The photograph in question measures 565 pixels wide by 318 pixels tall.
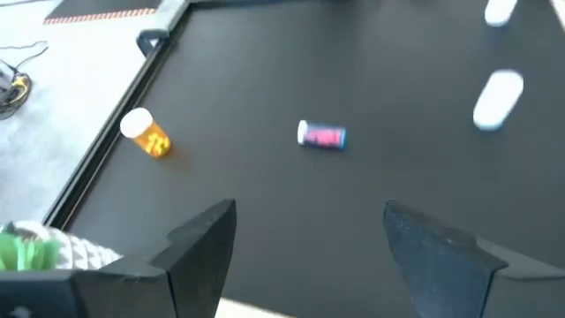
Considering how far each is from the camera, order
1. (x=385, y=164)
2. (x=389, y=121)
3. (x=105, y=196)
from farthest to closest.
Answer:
1. (x=105, y=196)
2. (x=389, y=121)
3. (x=385, y=164)

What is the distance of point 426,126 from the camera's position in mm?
376

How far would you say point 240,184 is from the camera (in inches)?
15.49

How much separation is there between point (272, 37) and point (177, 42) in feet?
0.73

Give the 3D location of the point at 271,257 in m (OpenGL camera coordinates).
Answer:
(-0.016, -0.111, -0.330)

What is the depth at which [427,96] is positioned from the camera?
1.315ft

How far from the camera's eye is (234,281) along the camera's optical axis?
325 millimetres

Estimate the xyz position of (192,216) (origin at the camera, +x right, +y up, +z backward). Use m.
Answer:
(-0.123, -0.074, -0.382)

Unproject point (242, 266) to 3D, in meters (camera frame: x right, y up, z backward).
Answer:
(-0.050, -0.122, -0.332)

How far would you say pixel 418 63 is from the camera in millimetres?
437

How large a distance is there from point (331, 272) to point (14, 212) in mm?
2060

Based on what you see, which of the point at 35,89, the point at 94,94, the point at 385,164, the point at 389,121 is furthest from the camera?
the point at 35,89

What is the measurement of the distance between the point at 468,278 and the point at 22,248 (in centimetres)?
31.1

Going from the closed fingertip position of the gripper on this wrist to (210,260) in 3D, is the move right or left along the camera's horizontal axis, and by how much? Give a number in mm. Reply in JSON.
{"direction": "left", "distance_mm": 31}

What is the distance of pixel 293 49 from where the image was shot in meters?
0.52

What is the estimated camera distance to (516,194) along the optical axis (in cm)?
30.7

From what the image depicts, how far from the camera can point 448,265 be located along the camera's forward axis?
70mm

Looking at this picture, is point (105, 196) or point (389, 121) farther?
point (105, 196)

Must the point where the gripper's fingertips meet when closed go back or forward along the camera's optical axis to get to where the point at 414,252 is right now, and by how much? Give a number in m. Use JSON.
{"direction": "back", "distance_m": 0.024}

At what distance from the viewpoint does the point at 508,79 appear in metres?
0.31

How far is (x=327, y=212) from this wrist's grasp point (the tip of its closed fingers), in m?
0.24

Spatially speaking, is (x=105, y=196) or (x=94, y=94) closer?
(x=105, y=196)

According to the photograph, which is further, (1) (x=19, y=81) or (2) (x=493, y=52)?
(1) (x=19, y=81)

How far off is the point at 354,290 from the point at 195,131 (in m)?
0.33

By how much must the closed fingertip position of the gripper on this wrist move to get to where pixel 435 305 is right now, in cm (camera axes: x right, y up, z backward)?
(3.0, -1.9, 3.4)

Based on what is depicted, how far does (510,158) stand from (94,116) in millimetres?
2232

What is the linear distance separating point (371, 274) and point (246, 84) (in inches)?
14.19
